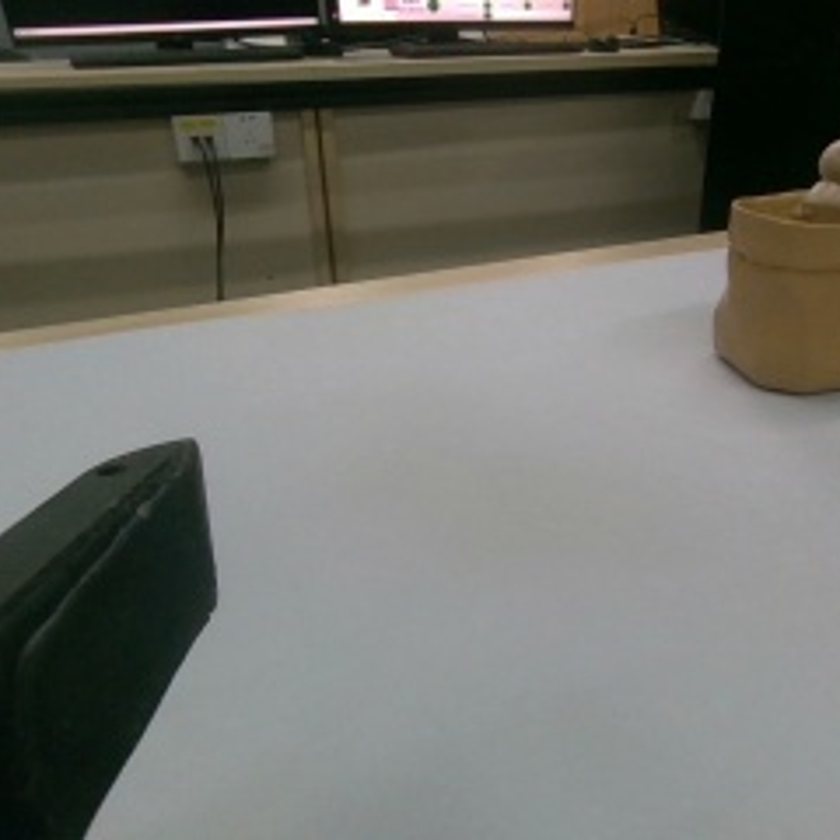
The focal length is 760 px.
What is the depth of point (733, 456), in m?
0.297
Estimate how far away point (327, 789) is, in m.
0.174
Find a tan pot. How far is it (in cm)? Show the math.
Location: (813, 292)
Edges: (805, 389), (818, 225)
Apparent size = sqrt((818 - 805)^2 + (389 - 225)^2) = 165 px
Physical size ≈ 7.2 cm
Distance from the camera = focal length * physical size / apparent size = 760 * 7.2 / 165 = 33.2 cm
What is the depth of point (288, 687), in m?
0.199
